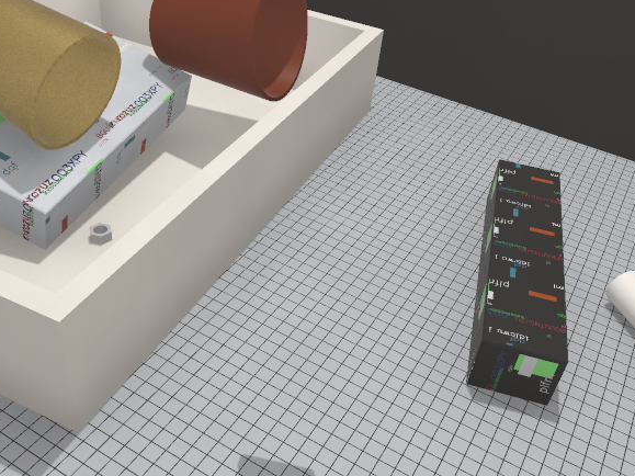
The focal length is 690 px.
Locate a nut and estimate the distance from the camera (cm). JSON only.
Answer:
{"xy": [101, 234], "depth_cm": 43.4}

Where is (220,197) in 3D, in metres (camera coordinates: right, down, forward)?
(-0.055, -0.023, 0.391)

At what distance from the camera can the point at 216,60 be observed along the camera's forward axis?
0.475 metres

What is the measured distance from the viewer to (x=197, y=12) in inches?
18.51

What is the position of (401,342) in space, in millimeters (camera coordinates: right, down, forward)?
(49, 61, 400)

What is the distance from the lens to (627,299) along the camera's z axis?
424mm

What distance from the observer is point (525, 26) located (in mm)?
838

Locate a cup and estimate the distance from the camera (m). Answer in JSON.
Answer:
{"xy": [224, 29], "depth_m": 0.460}

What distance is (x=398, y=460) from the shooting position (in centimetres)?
33.7

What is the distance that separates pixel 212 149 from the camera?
0.539 metres

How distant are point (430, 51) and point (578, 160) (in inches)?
14.84

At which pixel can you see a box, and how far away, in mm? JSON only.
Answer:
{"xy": [520, 287], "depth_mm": 394}

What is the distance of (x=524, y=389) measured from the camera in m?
0.371

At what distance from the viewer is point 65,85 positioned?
17.79 inches

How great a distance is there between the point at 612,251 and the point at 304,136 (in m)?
0.235

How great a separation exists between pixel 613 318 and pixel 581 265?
51mm
